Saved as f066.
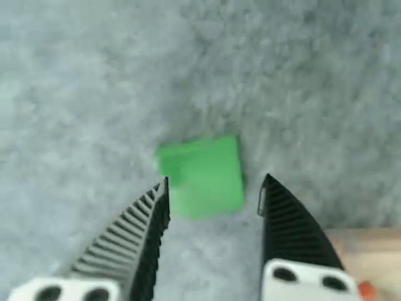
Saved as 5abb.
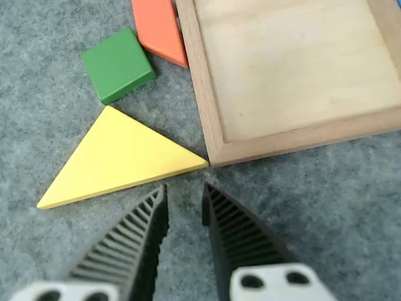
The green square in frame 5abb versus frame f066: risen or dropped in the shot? risen
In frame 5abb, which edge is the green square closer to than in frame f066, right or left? left
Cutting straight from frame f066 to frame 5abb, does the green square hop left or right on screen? left
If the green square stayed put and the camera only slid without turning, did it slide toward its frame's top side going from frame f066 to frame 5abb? no
